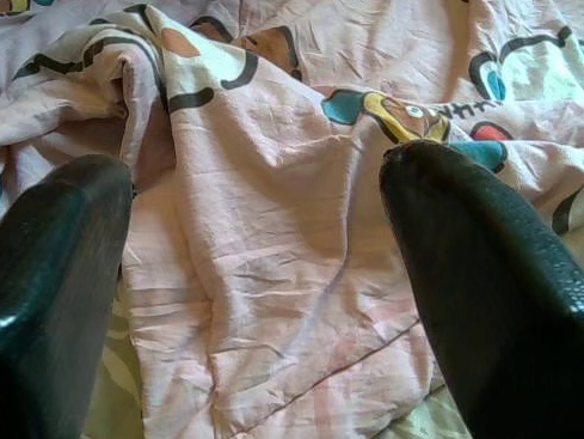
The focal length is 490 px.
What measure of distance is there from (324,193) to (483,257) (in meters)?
0.252

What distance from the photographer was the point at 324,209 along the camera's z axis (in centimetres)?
32.1

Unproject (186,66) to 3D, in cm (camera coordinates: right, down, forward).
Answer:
(-7.2, -10.4, 31.9)

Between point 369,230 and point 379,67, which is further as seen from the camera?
point 379,67

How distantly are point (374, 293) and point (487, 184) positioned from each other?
25.6 centimetres

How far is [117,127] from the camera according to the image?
12.50 inches

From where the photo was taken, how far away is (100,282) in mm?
76

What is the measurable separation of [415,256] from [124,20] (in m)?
0.308

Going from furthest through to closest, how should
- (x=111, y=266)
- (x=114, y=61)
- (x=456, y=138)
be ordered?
(x=456, y=138) → (x=114, y=61) → (x=111, y=266)

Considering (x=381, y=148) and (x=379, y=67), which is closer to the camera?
(x=381, y=148)

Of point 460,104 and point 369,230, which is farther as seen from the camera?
point 460,104

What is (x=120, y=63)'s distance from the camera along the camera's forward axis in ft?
0.941

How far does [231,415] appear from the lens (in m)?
0.278

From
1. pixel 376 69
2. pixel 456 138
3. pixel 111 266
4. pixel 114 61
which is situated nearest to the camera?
pixel 111 266

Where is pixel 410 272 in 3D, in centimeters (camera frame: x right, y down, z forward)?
(2.3, 1.0, 9.6)

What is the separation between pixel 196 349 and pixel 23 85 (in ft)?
0.693

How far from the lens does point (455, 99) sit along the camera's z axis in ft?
1.357

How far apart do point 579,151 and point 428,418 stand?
0.201 meters

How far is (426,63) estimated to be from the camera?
444 millimetres

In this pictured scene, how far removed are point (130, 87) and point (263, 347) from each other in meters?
0.184

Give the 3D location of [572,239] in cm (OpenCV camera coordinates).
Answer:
(18.4, 1.3, 32.6)

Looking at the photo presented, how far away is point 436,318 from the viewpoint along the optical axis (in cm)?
8.4

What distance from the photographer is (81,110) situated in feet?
0.978
